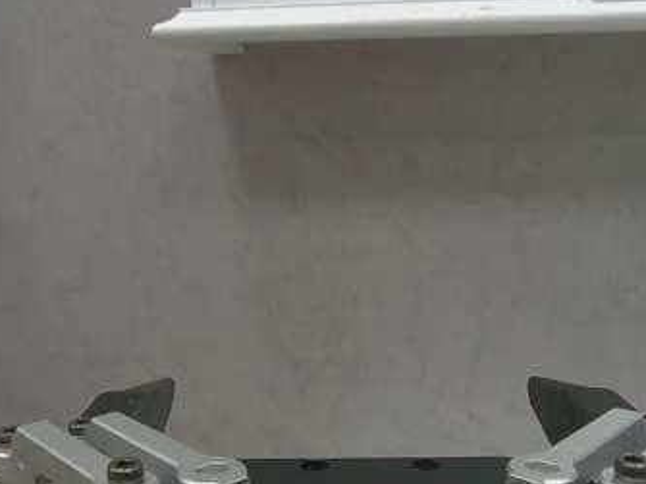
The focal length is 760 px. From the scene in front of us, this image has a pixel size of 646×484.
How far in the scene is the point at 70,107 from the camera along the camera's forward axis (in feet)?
2.141

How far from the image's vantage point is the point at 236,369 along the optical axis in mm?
669

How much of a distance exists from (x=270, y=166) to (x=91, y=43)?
0.189 metres

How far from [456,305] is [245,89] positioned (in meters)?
0.250

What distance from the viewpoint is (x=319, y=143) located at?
2.042 feet

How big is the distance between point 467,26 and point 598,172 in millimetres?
188

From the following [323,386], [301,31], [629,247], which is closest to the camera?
[301,31]

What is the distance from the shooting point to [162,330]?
0.675 m

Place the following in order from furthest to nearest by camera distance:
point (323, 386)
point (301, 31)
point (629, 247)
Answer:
1. point (323, 386)
2. point (629, 247)
3. point (301, 31)

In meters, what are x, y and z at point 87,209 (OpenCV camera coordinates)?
(-0.209, -0.029, 0.666)

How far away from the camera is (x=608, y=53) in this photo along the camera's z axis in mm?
573

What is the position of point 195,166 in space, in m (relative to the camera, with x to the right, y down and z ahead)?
(-0.109, -0.065, 0.643)

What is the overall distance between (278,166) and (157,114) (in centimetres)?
11.5

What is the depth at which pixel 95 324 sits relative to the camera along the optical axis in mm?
684

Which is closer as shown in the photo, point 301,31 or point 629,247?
point 301,31

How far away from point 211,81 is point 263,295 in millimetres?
187

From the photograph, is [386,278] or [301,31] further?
[386,278]

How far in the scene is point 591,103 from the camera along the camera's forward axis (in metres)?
0.581

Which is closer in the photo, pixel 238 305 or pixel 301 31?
pixel 301 31

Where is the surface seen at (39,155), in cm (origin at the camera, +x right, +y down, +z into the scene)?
(-25.2, -7.7, 66.5)

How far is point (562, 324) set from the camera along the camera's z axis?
61.5 cm

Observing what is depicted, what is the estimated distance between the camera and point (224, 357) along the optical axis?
0.669 m

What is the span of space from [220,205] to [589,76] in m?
0.315
